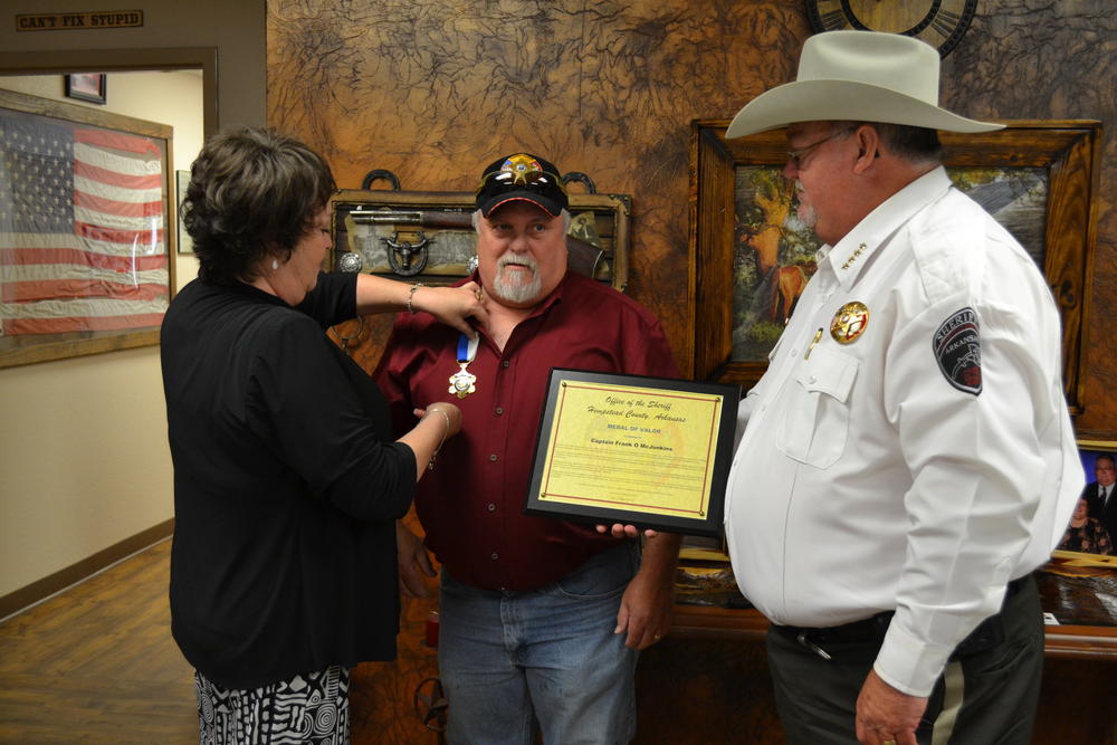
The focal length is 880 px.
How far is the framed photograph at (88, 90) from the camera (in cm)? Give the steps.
Opposite edges: (63, 88), (106, 88)
Actual size ~ 23.4 cm
Size in pixels = 106 - 63 = 43 px
Distance from the camera = focal length * actual size / size in pixels = 880 * 23.4 / 43 = 478.9 cm
